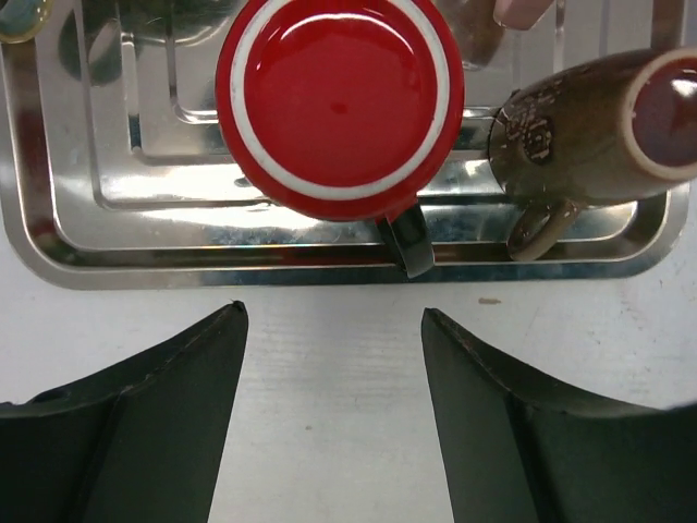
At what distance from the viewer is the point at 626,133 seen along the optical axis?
136 millimetres

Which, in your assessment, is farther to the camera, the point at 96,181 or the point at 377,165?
the point at 96,181

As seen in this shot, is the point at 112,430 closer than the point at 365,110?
Yes

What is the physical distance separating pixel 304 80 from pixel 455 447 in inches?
4.48

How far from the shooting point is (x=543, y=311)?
9.22 inches

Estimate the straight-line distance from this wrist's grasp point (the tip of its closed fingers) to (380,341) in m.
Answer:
0.094

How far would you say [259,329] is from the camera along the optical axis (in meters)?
0.235

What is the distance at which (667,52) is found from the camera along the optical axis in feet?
0.438

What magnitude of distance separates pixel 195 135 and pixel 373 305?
0.129m

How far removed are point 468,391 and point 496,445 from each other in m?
0.017

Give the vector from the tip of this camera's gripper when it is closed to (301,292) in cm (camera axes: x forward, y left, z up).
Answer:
(8.3, 1.9, 0.3)

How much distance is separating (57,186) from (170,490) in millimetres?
194

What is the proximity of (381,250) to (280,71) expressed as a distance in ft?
0.375

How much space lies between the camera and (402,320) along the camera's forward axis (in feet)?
0.770

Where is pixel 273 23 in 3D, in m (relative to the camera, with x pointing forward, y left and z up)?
(0.131, 0.022, 0.075)

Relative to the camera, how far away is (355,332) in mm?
236

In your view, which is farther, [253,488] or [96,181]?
[253,488]

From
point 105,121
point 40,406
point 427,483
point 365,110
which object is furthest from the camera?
point 427,483

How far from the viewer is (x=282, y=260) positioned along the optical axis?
22.6 cm

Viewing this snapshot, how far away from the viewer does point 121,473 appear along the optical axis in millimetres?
71

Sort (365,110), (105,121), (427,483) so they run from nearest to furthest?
(365,110), (105,121), (427,483)

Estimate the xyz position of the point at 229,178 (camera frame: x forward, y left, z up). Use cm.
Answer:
(22.1, 6.1, 4.6)

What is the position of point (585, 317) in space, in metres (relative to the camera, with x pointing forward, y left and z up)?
(0.235, -0.133, -0.028)

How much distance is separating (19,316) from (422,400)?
0.229 metres

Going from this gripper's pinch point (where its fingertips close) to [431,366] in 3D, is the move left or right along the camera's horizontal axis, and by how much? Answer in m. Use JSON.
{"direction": "right", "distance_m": 0.032}

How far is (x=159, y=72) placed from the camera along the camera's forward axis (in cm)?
21.4

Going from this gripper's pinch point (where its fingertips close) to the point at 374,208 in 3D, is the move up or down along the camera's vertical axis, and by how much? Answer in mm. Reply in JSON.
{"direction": "up", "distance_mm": 36}
